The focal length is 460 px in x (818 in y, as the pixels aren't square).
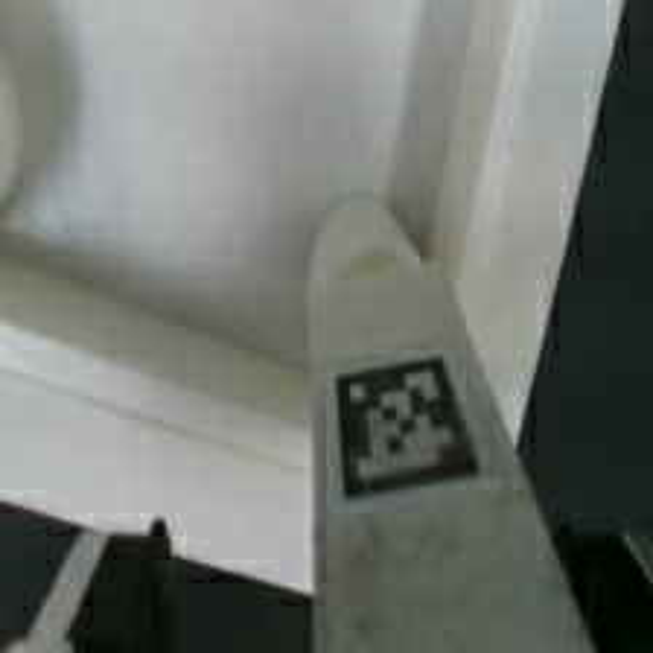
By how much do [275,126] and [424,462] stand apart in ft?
0.264

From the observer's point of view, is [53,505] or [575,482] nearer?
[53,505]

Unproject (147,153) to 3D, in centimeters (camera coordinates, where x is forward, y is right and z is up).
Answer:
(13.0, -5.2, 2.7)

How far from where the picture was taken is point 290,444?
124 mm

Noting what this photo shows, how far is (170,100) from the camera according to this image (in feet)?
0.422

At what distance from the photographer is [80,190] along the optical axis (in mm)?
130

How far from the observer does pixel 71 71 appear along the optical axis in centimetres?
12.5

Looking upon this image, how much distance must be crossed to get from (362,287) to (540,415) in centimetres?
9.0

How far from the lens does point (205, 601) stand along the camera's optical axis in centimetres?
16.1

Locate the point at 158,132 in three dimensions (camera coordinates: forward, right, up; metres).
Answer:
(0.130, -0.048, 0.030)

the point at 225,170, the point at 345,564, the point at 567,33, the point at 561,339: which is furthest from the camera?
the point at 561,339

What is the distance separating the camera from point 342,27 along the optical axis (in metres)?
0.130

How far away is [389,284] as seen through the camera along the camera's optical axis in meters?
0.104

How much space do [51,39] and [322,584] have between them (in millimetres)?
114

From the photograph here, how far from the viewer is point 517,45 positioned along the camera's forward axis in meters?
0.110

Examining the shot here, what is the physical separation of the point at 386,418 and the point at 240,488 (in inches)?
2.28

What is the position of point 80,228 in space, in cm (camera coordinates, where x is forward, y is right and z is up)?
(13.2, -7.1, 1.5)

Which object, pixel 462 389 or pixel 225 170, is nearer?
pixel 462 389

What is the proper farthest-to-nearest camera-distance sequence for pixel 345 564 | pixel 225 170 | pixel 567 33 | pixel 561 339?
pixel 561 339 > pixel 225 170 > pixel 567 33 > pixel 345 564

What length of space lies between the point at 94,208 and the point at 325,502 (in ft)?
0.314

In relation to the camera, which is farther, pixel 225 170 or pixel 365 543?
pixel 225 170

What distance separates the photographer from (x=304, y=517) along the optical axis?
12.8 cm
